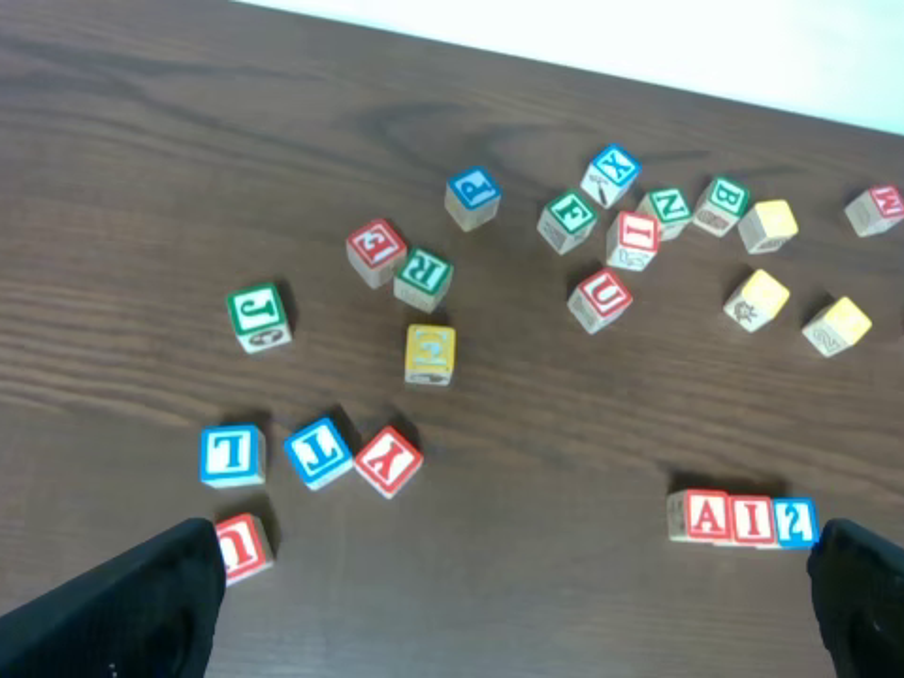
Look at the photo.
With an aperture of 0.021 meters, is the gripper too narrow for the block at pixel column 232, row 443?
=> Yes
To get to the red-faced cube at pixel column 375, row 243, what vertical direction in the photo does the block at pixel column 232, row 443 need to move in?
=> Up
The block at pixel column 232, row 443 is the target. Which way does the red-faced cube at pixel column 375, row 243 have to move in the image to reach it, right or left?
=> Left
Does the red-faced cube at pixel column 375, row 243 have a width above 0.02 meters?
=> Yes
